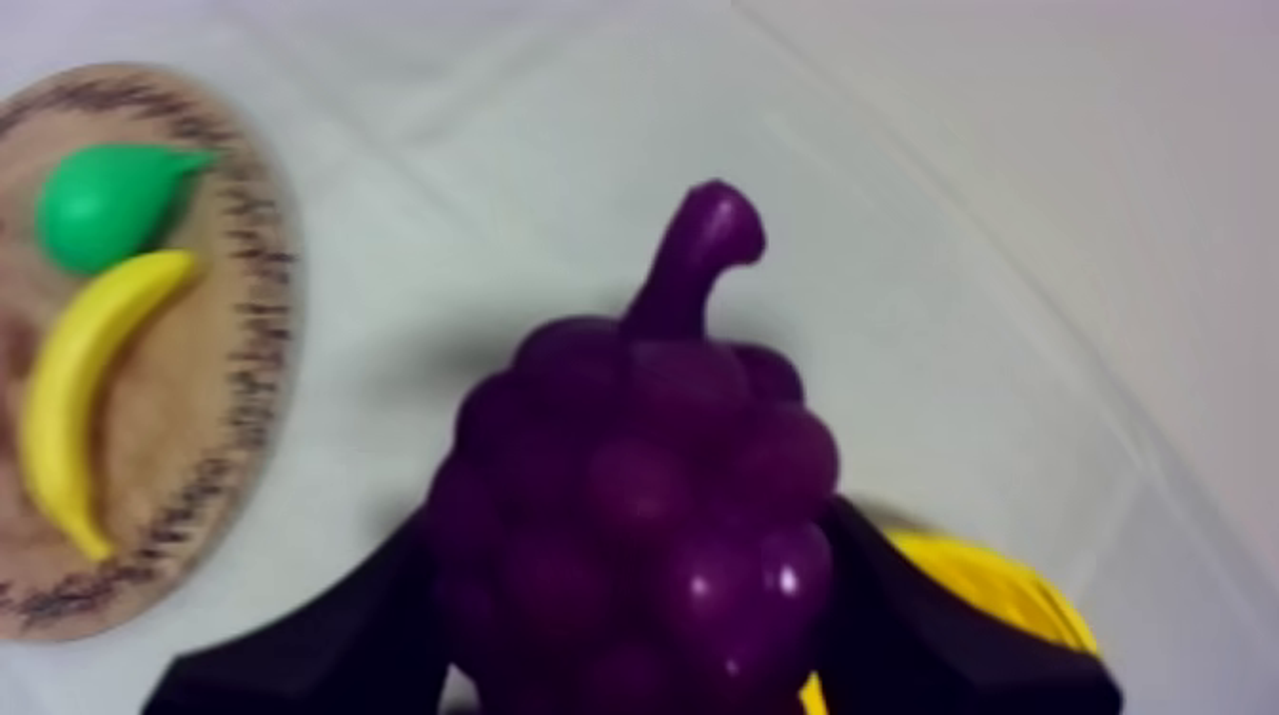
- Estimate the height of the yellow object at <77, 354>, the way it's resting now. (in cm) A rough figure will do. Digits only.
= 4
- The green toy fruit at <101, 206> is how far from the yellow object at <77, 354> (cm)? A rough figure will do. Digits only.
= 7
